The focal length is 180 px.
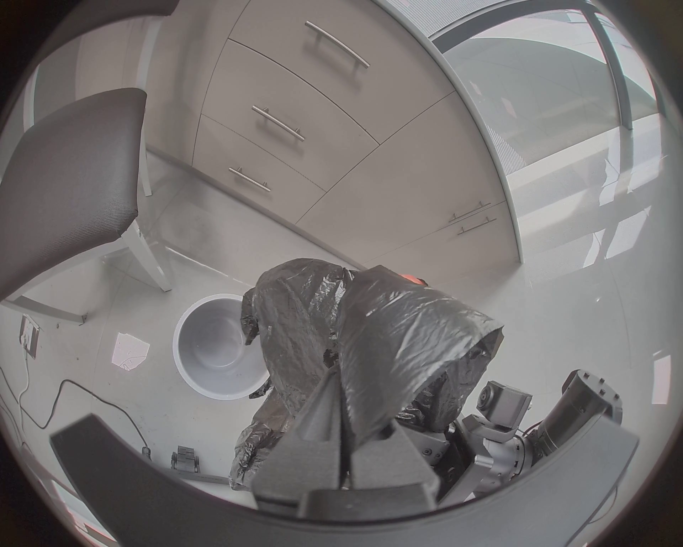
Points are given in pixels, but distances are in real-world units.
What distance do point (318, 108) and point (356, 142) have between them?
0.407 ft

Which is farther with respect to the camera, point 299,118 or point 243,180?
point 243,180

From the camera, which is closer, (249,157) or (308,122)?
(308,122)

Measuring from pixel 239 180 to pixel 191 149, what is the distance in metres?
0.20

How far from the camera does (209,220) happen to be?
1.950ft

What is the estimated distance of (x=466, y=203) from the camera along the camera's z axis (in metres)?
0.49

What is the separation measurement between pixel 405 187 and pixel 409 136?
155mm

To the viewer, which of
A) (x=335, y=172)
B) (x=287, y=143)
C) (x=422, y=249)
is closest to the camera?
(x=287, y=143)

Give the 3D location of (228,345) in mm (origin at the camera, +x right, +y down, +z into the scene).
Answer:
(-368, 235, 517)

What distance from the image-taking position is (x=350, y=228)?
69.1 centimetres

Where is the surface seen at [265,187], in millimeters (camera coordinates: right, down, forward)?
(-243, -275, 535)

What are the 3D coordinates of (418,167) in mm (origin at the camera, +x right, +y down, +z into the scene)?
(207, -280, 429)

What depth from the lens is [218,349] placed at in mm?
493

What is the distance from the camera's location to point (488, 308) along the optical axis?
2.288ft

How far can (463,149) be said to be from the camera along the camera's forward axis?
0.35 metres

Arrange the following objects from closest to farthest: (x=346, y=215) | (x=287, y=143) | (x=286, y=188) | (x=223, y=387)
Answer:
(x=223, y=387) → (x=287, y=143) → (x=286, y=188) → (x=346, y=215)

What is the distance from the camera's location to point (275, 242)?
0.76 meters

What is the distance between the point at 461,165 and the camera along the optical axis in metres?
0.39

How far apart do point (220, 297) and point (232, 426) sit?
0.47 metres

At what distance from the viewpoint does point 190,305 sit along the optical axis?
483 millimetres

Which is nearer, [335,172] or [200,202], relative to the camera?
[335,172]

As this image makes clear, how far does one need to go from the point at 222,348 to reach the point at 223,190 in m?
0.62

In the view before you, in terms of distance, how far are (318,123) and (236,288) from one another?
576mm
